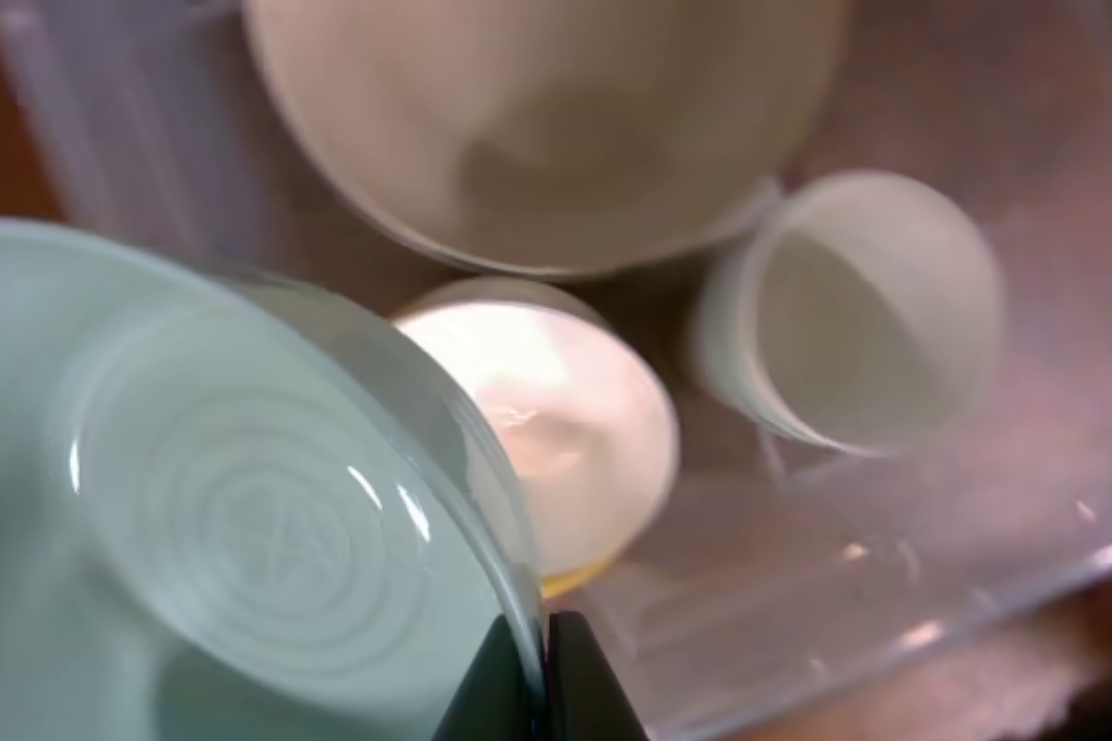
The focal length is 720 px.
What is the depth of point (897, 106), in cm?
32.8
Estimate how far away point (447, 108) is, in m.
0.290
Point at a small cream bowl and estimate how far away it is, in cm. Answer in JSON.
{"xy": [568, 429], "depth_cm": 27.1}
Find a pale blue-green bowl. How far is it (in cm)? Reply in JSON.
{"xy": [174, 506], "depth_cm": 12.2}
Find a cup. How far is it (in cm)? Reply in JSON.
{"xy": [864, 311], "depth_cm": 25.5}
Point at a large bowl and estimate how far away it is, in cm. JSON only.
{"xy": [546, 111], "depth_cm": 29.8}
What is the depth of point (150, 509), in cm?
12.3
